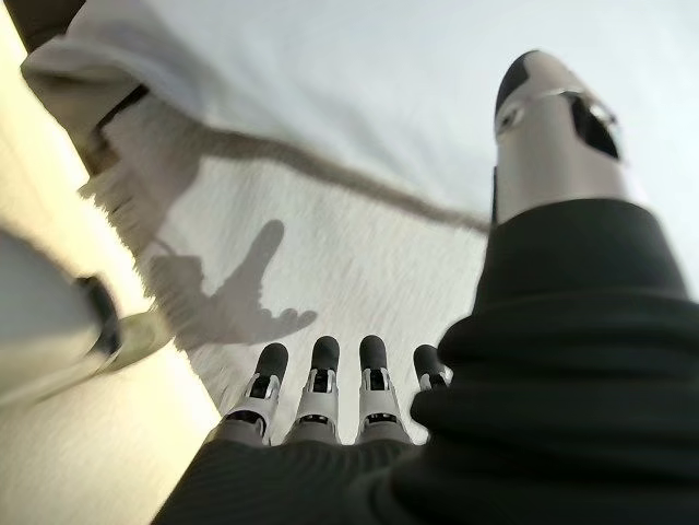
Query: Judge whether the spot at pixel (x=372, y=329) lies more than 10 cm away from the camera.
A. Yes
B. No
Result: A
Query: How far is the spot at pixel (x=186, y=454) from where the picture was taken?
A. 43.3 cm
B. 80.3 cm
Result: A
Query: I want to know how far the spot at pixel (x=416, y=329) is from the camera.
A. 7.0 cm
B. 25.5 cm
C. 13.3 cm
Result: B
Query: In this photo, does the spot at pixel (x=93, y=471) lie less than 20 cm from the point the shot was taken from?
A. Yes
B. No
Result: B
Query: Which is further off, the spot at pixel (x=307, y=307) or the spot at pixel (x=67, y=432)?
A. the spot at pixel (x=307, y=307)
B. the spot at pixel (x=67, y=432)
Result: B
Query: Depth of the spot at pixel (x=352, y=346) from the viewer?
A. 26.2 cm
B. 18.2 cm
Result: A
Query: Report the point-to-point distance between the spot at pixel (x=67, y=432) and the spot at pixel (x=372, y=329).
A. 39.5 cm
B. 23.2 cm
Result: A
